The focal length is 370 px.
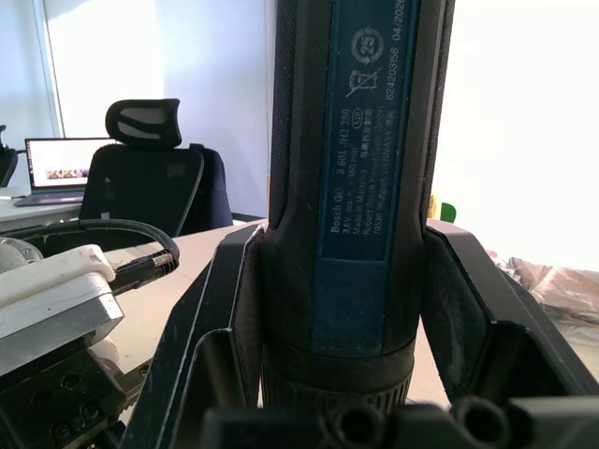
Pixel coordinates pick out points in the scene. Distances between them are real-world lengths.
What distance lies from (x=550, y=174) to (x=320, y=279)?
80.3cm

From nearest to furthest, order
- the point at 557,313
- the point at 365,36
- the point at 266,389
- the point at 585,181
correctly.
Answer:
the point at 365,36, the point at 266,389, the point at 557,313, the point at 585,181

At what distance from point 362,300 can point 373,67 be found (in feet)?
0.15

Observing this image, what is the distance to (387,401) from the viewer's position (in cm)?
8.3

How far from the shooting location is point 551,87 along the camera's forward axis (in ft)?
2.24

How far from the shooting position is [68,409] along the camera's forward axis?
12.2cm

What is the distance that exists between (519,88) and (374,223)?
0.82 m

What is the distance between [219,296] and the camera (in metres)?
0.07

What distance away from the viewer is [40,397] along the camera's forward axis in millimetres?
118

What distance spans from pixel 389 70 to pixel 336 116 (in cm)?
1.2

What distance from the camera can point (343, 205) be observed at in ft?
0.23

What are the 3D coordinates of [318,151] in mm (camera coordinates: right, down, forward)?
(3, -14, 68)

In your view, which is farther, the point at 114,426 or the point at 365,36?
the point at 114,426

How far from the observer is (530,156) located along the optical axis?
722mm

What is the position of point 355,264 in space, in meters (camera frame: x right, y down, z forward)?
(0.011, 0.008, 0.073)

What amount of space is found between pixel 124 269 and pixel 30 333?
0.107 feet

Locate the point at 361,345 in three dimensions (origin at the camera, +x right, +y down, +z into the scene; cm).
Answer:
(1.3, 2.6, 7.8)

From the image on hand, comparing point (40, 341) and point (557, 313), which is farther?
point (557, 313)

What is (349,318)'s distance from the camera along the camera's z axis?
76mm

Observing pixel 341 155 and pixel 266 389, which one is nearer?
pixel 341 155

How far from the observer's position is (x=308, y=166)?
0.07 metres

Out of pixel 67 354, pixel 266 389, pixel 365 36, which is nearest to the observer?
pixel 365 36
